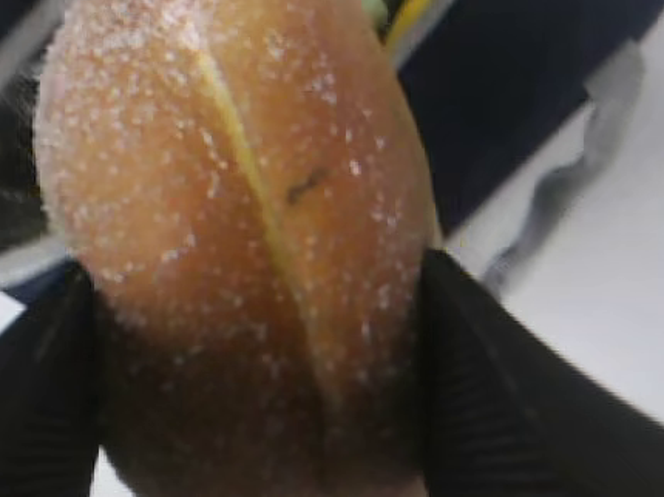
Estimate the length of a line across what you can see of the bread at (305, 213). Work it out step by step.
Physical size ≈ 5.1 cm
Edges: (87, 268), (430, 182)
Size in pixels = √((430 - 87)² + (268 - 182)²) = 354 px
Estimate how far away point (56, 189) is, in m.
0.11
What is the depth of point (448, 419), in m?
0.10
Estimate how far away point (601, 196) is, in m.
0.34
